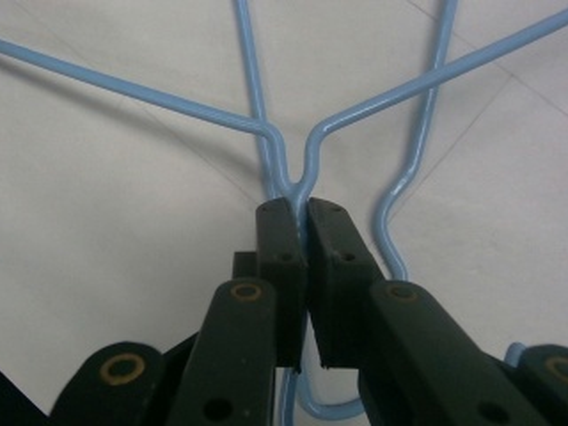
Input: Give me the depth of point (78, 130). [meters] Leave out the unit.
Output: 0.141
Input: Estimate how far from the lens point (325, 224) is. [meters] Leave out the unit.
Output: 0.091
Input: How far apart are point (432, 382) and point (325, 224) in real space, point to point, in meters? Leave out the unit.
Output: 0.045
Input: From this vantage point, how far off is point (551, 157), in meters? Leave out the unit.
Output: 0.137
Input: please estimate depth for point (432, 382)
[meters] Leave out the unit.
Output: 0.052
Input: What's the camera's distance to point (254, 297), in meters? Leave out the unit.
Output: 0.070
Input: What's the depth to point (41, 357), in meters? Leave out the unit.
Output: 0.135
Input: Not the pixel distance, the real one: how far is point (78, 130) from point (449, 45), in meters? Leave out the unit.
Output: 0.140
